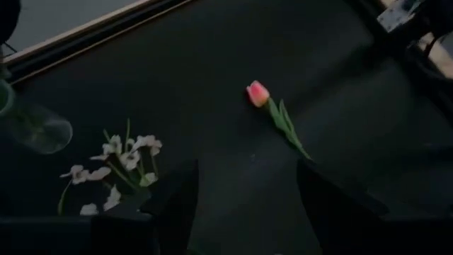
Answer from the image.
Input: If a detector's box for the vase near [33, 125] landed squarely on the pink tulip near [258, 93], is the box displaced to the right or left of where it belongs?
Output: Right.
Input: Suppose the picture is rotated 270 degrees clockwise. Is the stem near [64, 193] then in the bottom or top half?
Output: Bottom.
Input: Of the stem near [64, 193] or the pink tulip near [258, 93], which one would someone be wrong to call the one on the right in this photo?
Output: The stem.
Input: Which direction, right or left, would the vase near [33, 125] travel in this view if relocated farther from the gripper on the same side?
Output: Left.
